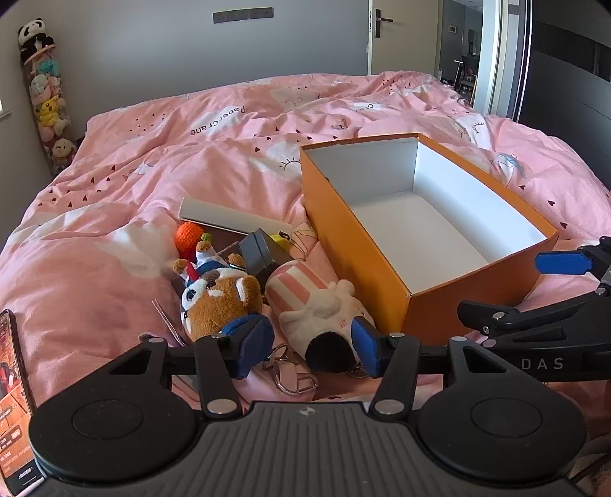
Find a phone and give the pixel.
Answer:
(13, 401)

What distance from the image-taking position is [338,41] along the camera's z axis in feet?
5.442

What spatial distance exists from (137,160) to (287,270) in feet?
1.804

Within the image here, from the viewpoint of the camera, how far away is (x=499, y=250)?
31.3 centimetres

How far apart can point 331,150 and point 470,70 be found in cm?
424.6

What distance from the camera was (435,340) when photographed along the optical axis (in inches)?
9.08

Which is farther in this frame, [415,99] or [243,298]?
[415,99]

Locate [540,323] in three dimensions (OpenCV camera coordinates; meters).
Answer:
(0.117, 0.033, 0.108)

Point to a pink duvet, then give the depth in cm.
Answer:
(114, 213), 37.8 cm

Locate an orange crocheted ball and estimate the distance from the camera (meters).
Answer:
[189,234], 0.330 meters

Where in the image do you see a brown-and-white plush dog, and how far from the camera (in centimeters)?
[221,301], 18.5 centimeters

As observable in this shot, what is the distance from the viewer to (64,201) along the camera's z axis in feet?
1.385

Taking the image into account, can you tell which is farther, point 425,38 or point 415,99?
point 425,38

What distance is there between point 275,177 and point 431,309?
14.23 inches

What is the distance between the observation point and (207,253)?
24.7 cm

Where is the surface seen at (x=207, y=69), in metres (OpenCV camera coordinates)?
(-0.655, -1.227, 1.503)

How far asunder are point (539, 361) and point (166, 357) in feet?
0.484

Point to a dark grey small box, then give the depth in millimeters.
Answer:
[264,254], 296 millimeters

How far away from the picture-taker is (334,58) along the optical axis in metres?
1.746

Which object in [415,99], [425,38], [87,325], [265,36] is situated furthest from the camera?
[425,38]

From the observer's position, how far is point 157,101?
0.921 meters

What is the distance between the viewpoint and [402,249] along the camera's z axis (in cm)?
38.5

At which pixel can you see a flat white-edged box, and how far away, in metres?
(228,218), 0.356 metres
